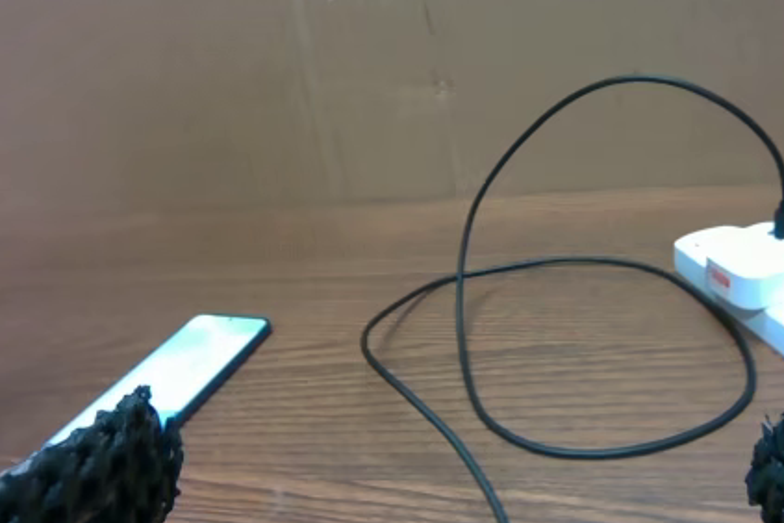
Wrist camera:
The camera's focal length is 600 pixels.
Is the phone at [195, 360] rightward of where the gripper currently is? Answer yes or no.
no
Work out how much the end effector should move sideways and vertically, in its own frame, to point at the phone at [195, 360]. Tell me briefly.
You'd move 20.8 centimetres to the left and 20.3 centimetres down.
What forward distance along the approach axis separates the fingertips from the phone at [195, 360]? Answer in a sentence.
Only counting the approach direction, the phone at [195, 360] is forward of the fingertip plane by 27.8 centimetres.
